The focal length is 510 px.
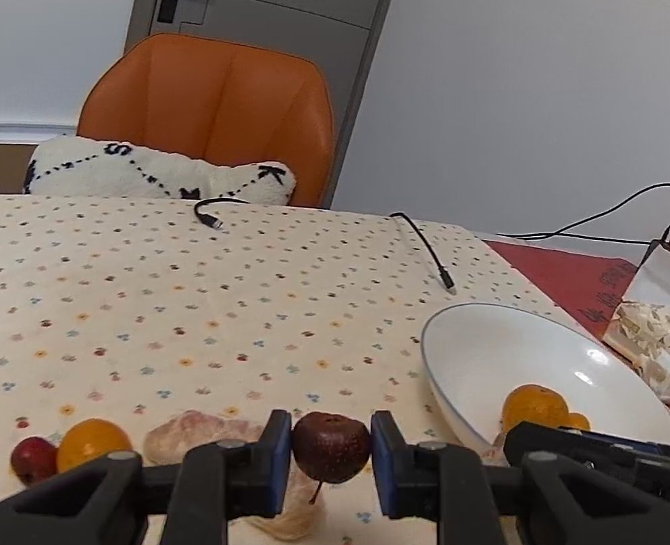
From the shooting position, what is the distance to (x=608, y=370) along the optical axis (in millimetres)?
360

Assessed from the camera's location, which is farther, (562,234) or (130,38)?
(130,38)

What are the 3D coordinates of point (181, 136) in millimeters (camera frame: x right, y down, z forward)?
(-292, -261, 906)

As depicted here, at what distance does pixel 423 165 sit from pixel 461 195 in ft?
0.682

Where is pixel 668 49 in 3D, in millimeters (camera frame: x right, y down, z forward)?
(693, -480, 806)

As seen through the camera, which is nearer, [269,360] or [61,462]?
[61,462]

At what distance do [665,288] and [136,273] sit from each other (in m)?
0.506

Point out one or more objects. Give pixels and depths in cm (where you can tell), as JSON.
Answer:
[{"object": "dotted cloth", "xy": [69, 312], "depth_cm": 29.9}, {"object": "pomelo segment", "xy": [199, 436]}, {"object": "dark red small fruit", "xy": [329, 445], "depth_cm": 13.9}, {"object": "orange chair", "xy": [211, 108], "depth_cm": 91.0}]

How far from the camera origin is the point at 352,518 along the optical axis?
0.724 feet

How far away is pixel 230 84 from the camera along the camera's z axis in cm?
90.6

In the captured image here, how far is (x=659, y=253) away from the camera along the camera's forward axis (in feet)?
1.434

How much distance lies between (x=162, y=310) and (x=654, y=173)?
96.8 cm

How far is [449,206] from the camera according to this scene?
1.431 m

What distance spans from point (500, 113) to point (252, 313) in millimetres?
1119

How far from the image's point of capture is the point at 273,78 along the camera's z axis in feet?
2.953

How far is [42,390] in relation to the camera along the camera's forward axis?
0.233 metres

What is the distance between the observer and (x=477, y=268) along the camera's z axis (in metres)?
0.573

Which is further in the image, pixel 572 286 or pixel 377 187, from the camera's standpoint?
pixel 377 187
